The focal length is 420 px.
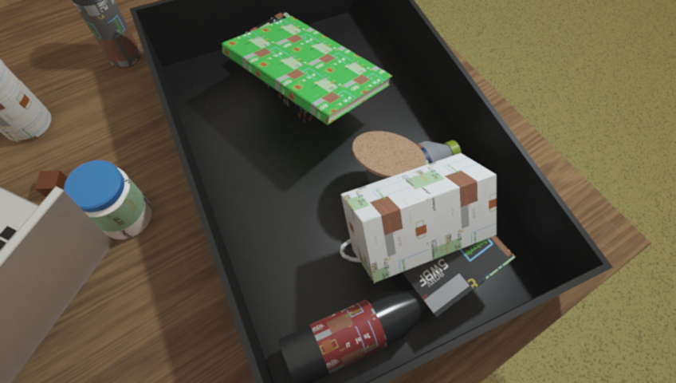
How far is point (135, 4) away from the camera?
0.790 meters

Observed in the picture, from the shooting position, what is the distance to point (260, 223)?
1.977ft

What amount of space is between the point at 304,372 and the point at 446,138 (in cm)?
41.3

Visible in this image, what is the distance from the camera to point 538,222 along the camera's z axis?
0.551m

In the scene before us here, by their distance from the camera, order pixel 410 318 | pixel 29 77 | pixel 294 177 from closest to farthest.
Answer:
pixel 410 318 < pixel 294 177 < pixel 29 77

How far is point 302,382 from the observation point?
0.472 meters

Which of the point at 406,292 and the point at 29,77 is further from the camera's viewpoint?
the point at 29,77

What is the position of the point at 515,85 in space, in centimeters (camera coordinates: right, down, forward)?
(68.5, -40.8, 163.1)

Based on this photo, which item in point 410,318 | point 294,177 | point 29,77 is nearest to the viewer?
point 410,318

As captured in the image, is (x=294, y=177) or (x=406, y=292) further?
(x=294, y=177)

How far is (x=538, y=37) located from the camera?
1.749m

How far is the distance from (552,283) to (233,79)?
1.908 ft

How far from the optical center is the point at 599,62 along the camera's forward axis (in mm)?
1700

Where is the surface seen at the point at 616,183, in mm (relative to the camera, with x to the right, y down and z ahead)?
(960, -29, 1455)

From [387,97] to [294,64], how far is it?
7.42 inches

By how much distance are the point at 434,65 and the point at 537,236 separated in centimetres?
29.3

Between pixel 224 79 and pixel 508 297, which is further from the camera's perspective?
pixel 224 79

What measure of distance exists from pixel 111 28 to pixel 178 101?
142 mm

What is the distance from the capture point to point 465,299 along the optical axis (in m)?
0.565

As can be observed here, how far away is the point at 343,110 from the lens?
0.555 m

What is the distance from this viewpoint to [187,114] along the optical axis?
681 mm

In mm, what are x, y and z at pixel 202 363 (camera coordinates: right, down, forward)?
(-167, 212, 521)

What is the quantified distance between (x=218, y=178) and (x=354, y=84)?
244 mm
